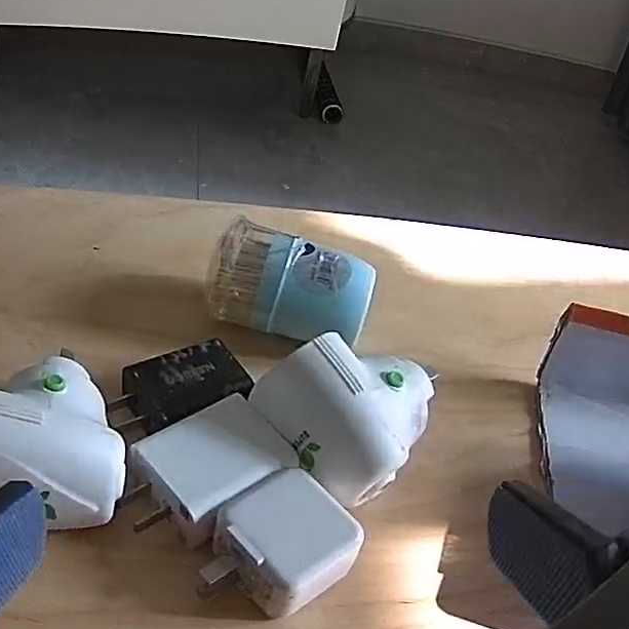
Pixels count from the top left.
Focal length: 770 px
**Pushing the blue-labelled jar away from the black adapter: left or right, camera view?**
Right.

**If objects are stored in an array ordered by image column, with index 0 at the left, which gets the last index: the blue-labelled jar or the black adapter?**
The blue-labelled jar.

